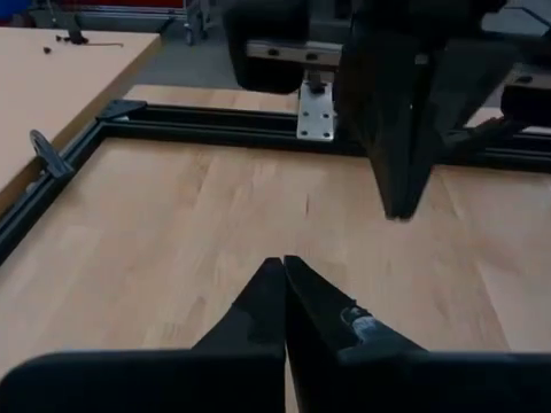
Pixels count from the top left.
How far is pixel column 346, row 224 from where the picture was taken? Answer: 415 mm
How far is pixel column 214, row 36 from where the picture was taken? Answer: 3018 mm
How far is pixel column 64, row 40 from where the picture was taken? Answer: 812 mm
